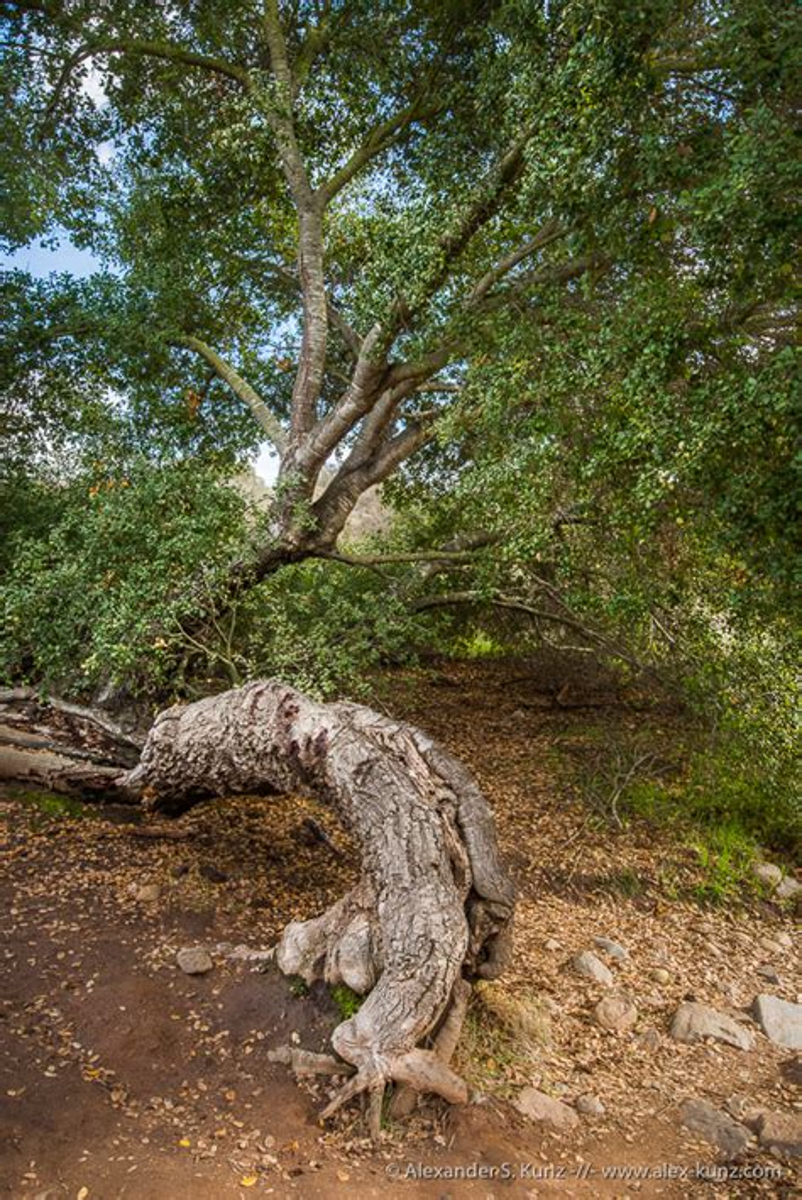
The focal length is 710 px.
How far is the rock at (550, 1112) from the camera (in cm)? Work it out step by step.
Edges: (515, 1096), (576, 1126)
True size ≈ 28.6 cm
Size in the image = √((576 − 515)² + (1126 − 1096)²) = 68 px
Depth = focal length × true size ÷ size in the image = 710 × 28.6 ÷ 68 = 298.6 cm
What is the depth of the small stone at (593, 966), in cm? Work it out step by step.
Edges: (578, 954), (611, 987)
True size ≈ 27.7 cm
Size in the image = √((611 − 578)² + (987 − 954)²) = 47 px
Depth = focal length × true size ÷ size in the image = 710 × 27.7 ÷ 47 = 418.4 cm
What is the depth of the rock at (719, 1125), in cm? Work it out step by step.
Edges: (681, 1104), (746, 1150)
True size ≈ 33.6 cm
Size in the image = √((746 − 681)² + (1150 − 1104)²) = 80 px
Depth = focal length × true size ÷ size in the image = 710 × 33.6 ÷ 80 = 298.2 cm
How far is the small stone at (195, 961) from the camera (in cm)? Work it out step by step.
Edges: (175, 961), (213, 961)
True size ≈ 19.2 cm
Size in the image = 213 − 175 = 38 px
Depth = focal length × true size ÷ size in the image = 710 × 19.2 ÷ 38 = 358.7 cm
